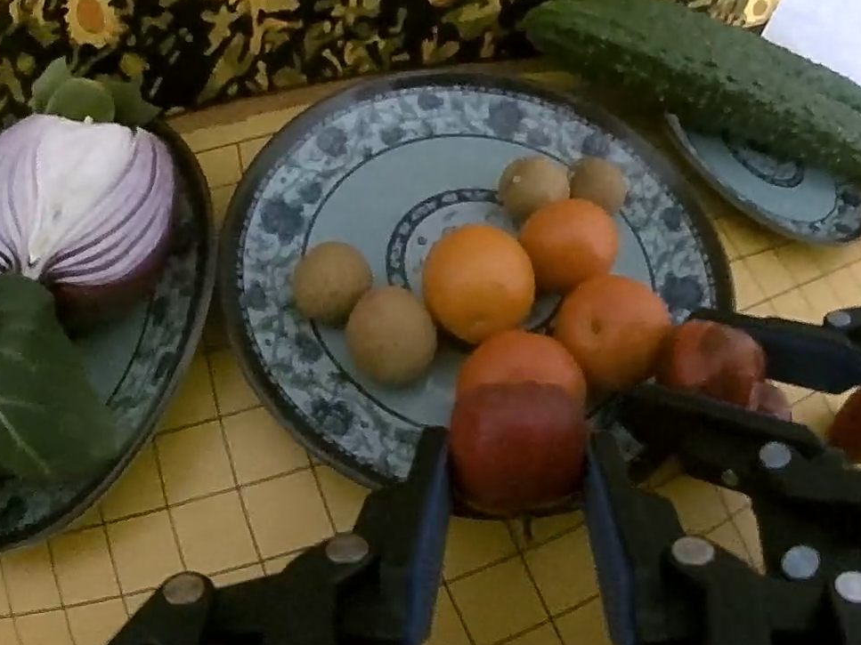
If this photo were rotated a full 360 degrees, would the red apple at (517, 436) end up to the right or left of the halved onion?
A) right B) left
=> A
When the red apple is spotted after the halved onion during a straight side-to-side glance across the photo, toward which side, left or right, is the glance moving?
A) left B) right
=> B
